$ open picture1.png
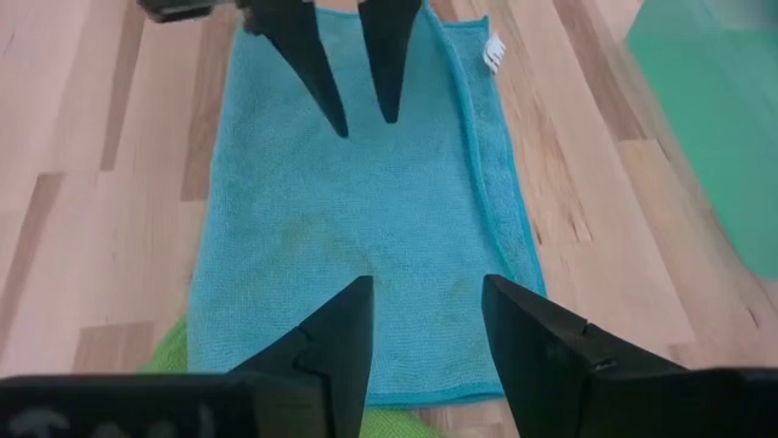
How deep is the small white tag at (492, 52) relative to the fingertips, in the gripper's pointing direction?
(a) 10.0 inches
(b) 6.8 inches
(a)
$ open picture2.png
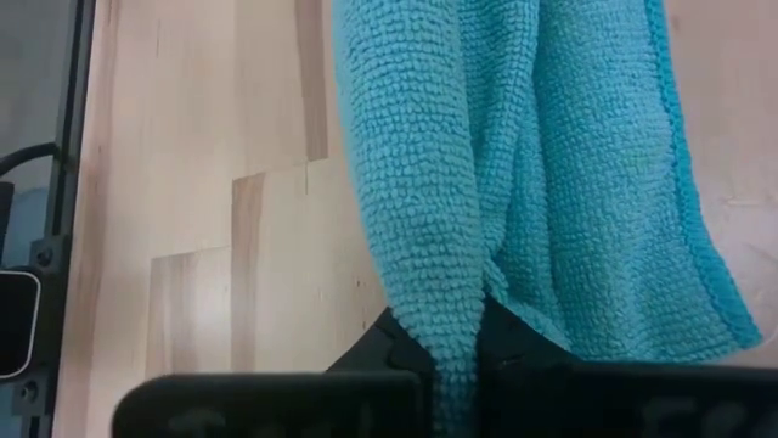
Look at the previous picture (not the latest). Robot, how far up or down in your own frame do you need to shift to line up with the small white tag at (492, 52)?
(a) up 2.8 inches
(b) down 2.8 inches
(a)
